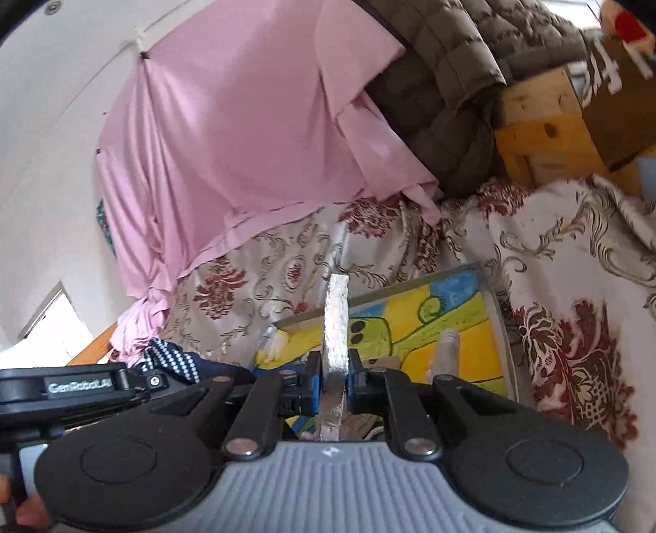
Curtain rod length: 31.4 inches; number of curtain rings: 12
**Question:** In this picture, how far from the camera is point column 240, row 354 in inches? Tell me briefly.
**Answer:** Around 20.1 in.

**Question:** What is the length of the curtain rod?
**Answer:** 31.4 inches

**Question:** Which lies at the greater depth: point column 162, row 169 or point column 450, row 160? Tell me briefly.
**Answer:** Point column 162, row 169.

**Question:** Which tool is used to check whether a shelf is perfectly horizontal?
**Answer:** A spirit level

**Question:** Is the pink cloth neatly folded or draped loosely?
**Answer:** The pink cloth is draped loosely.

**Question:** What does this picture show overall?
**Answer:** A black and grey gripper reaches toward a colourful picture and patterned fabric, with a pink cloth and a dark quilted item behind them.

**Question:** Estimate how far from the lens the painting @ column 409, row 328 is. In inches, please. Tell me briefly.
**Answer:** Looks like 15.0 in.

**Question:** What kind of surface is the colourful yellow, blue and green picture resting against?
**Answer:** Cream fabric with a dark red floral pattern

